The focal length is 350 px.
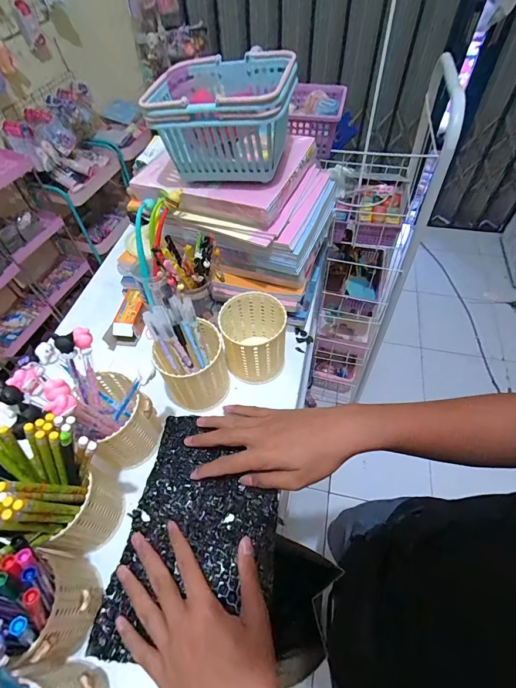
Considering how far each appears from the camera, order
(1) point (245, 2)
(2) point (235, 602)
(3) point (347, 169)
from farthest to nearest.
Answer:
1. (1) point (245, 2)
2. (3) point (347, 169)
3. (2) point (235, 602)

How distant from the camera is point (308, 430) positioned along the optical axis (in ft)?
1.242

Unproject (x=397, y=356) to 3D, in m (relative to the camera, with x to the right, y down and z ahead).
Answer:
(0.748, 0.065, 1.889)

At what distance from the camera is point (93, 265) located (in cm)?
179.6

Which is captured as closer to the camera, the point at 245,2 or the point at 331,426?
the point at 331,426

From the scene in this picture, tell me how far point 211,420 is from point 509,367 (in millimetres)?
1810

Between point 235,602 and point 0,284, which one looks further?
point 0,284

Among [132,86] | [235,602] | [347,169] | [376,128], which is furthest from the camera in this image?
[376,128]

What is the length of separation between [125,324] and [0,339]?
1276 millimetres

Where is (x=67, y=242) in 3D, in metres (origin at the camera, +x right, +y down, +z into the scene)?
(-0.925, -0.491, 1.681)

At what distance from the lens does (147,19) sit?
1413 mm

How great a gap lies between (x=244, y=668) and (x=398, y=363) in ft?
5.949

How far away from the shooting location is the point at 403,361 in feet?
6.234

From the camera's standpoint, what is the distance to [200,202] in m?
0.448

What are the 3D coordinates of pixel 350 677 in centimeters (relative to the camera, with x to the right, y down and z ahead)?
(10.9, 39.6, 41.9)

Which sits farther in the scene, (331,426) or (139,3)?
(139,3)

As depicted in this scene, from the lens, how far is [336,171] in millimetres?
1035

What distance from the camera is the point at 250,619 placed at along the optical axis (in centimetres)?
32.1

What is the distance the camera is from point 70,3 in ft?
4.568

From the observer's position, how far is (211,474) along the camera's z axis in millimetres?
400

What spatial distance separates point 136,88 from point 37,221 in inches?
31.80

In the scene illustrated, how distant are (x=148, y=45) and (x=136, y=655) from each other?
1952mm

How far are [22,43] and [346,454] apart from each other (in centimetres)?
185.4
